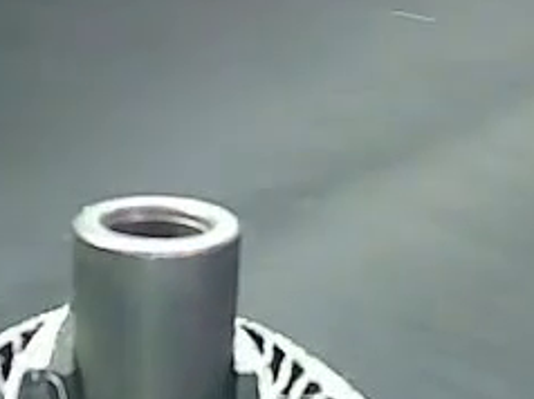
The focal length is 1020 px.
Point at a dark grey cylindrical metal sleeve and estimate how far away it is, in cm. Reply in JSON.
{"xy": [155, 256], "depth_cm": 11.6}
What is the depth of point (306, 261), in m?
0.30
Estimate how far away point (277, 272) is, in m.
0.30
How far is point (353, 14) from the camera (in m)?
0.39
